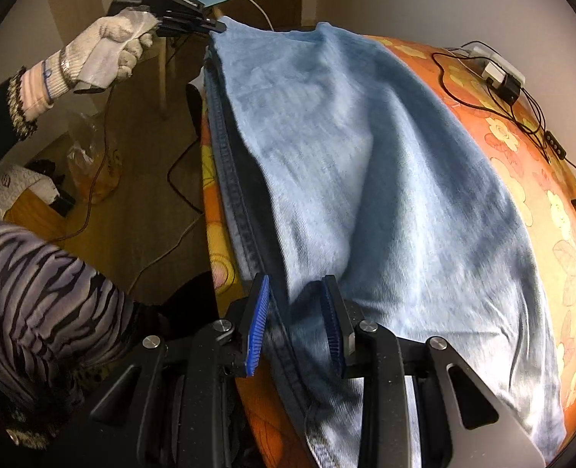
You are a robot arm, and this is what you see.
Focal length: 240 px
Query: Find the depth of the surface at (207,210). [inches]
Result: 6.5 in
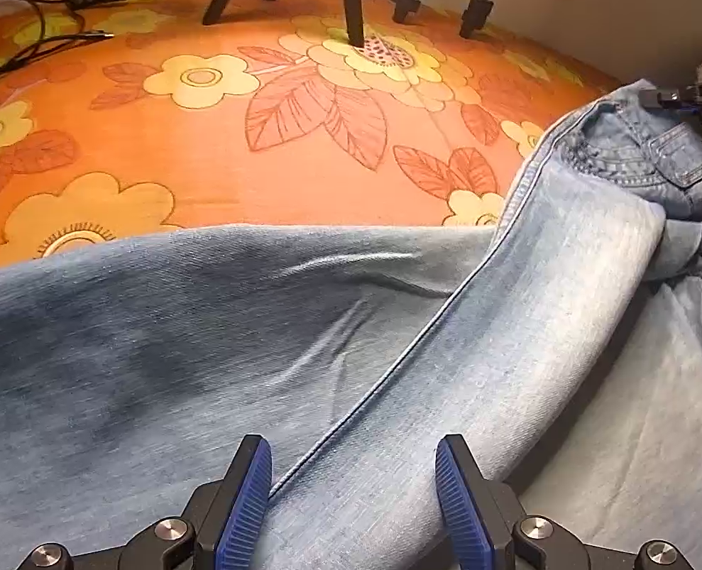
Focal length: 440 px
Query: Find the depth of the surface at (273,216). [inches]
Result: 7.6 in
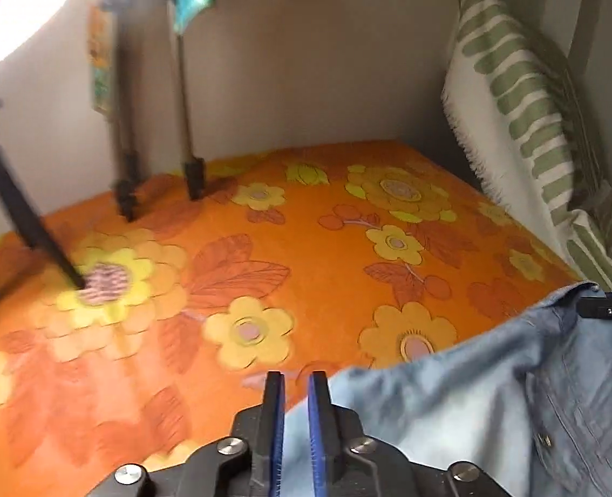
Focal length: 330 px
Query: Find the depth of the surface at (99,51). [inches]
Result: 9.3 in
